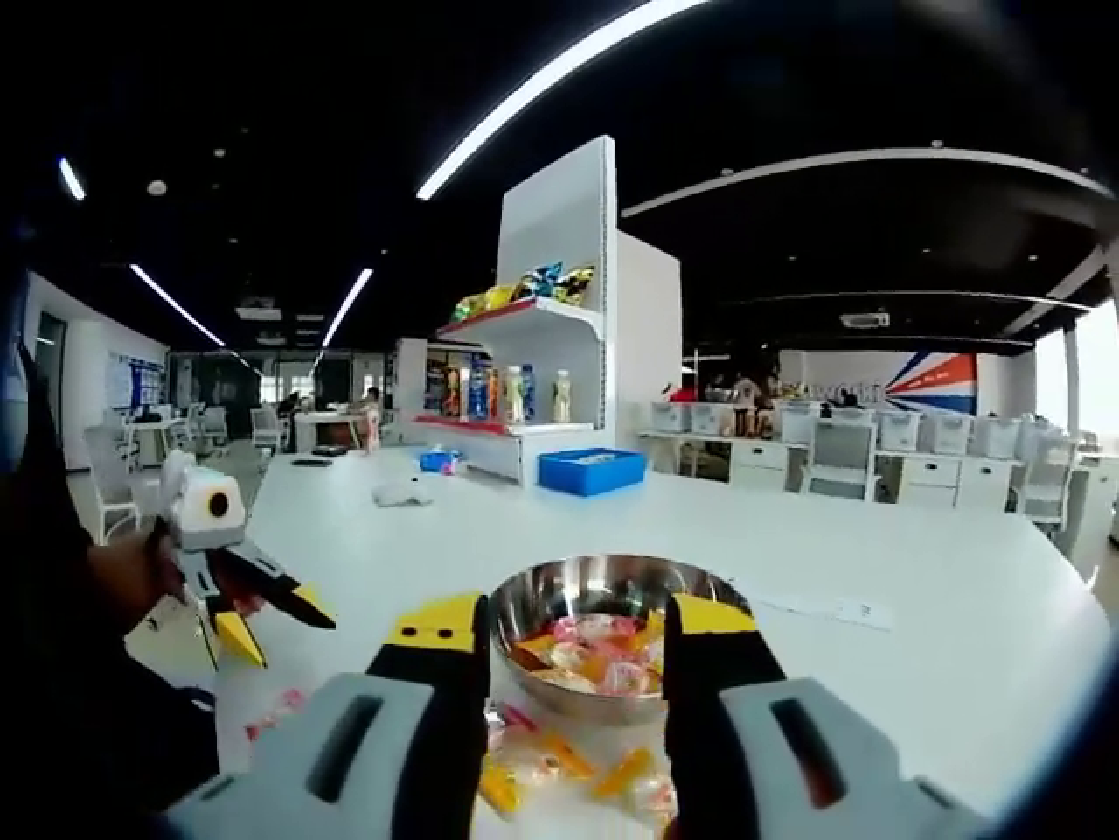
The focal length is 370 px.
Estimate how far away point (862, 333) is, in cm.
501.8
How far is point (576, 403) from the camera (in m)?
1.283
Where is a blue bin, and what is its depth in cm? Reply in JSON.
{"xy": [562, 471], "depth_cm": 96.7}
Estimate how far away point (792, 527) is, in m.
0.628
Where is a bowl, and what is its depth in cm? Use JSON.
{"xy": [623, 585], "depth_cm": 33.3}
